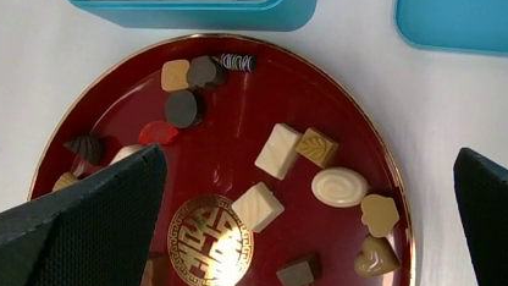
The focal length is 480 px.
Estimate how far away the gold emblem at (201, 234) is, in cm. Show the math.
Real span ≈ 6.9 cm
Edge pixels: (182, 206), (235, 284)
Apparent span = √((235 - 182)² + (284 - 206)²) = 94 px
Depth = focal length × real span / apparent span = 480 × 6.9 / 94 = 35.2 cm
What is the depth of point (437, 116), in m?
0.32
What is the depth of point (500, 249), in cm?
11.4
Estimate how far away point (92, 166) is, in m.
0.38
